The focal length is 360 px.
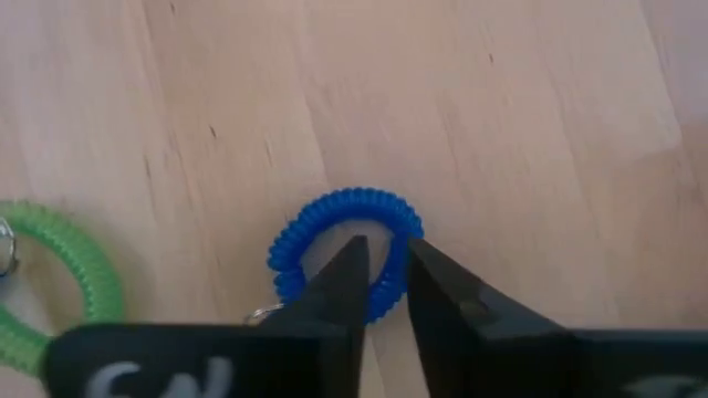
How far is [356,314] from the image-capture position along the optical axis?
0.239 ft

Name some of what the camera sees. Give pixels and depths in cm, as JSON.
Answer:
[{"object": "blue spring keychain", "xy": [356, 203], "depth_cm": 11.4}, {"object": "green spring keychain", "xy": [52, 283], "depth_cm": 11.4}]

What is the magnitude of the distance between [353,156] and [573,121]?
0.089m

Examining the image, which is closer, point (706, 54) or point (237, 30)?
point (237, 30)

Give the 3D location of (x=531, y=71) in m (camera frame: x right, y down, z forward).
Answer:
(0.070, -0.051, 0.140)

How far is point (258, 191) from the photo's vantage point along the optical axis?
0.124 m

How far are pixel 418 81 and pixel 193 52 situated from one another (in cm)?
8.1

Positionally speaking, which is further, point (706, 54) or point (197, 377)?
point (706, 54)

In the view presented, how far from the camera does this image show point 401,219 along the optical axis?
0.115 meters

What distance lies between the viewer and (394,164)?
0.428 ft

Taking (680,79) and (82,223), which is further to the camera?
(680,79)

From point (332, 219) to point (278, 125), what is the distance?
0.128 feet

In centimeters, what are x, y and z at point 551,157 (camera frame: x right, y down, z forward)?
(7.7, -1.7, 13.8)

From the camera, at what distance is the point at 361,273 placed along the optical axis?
3.15 inches

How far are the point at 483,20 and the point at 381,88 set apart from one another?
0.051 m

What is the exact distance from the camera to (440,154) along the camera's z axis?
5.23 inches

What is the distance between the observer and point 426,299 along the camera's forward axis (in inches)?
3.23

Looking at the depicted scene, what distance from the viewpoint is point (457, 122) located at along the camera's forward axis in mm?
134
